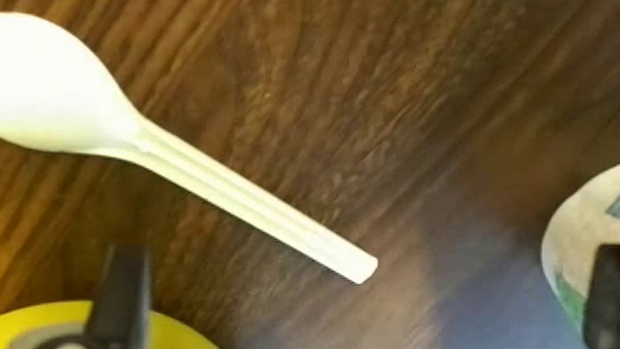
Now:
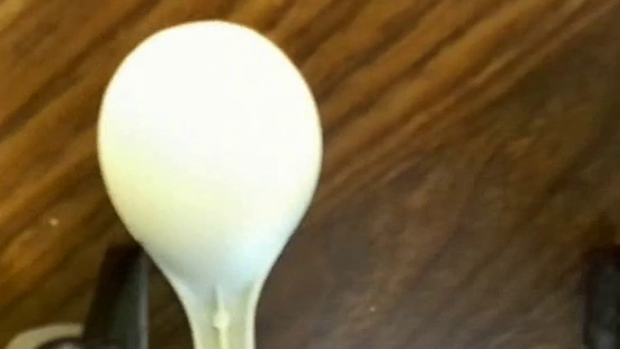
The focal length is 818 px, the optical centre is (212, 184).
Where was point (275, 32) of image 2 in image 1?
out of view
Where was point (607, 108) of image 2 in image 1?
out of view
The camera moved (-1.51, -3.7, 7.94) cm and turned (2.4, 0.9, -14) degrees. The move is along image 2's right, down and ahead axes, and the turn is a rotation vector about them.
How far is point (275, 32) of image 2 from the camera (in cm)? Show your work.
In image 1: out of view, so can't triangulate
Depth by eye ≈ 13.4 cm
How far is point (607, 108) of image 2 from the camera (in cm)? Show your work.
In image 1: out of view, so can't triangulate
Depth by eye ≈ 14.3 cm
